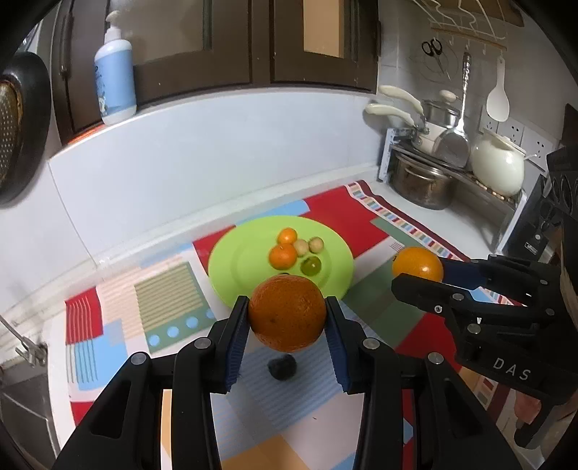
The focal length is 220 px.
Could you estimate how far the point at (130, 124) is from the camera?

I'd say 8.4 inches.

whether the point at (387, 230) is farther from the viewer than the point at (160, 363)
Reply YES or NO.

YES.

How far away from the viewer does the point at (232, 263) sit?

13.2 inches.

